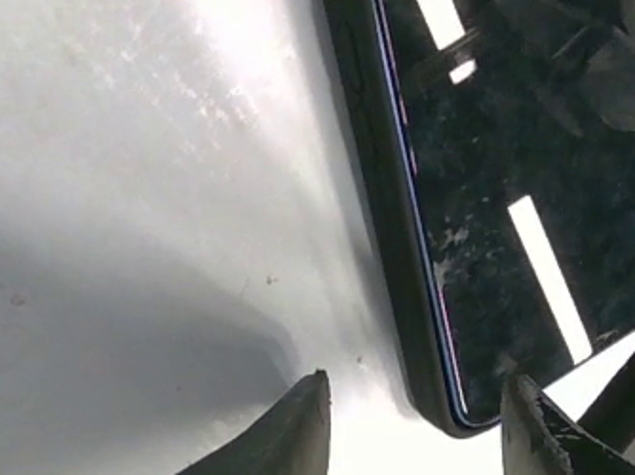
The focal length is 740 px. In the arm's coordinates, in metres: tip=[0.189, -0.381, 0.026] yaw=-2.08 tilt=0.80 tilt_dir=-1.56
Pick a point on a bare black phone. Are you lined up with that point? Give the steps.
Bare black phone: at (514, 122)
Spot straight below the gripper: (357, 356)
Gap right in the image ≈ 0.030 m
Gap up in the image ≈ 0.048 m
Image right, in the arm's axes = (cos(yaw), sin(yaw)) = (cos(-2.08), sin(-2.08)) = (-0.487, -0.873)
Image up, in the arm's axes = (-sin(yaw), cos(yaw)) = (0.873, -0.487)
Move = gap right × image right + gap up × image up = 0.030 × (-0.487, -0.873) + 0.048 × (0.873, -0.487) = (0.027, -0.050) m
Goal = tip + move = (0.189, -0.381) + (0.027, -0.050) = (0.216, -0.431) m
Length of the move = √(0.027² + (-0.050)²) = 0.057 m
Lined up (within 0.02 m)? 0.057 ≥ 0.02, so no
